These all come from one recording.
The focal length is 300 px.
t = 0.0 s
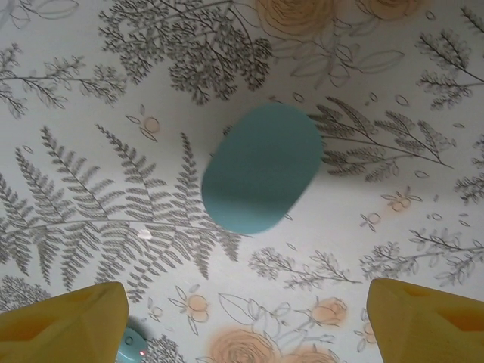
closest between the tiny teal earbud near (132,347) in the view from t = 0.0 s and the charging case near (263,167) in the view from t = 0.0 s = The charging case.
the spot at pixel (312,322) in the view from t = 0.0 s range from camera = 6.4 inches.
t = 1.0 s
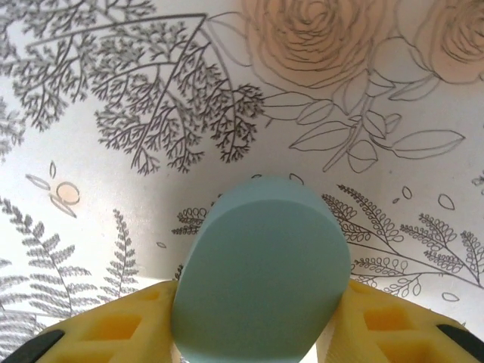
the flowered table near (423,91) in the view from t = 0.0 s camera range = 5.3 inches.
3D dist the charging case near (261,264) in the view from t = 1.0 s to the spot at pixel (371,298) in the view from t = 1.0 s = 1.2 inches.
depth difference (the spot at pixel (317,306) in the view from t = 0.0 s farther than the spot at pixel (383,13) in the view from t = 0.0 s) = 1.3 inches.
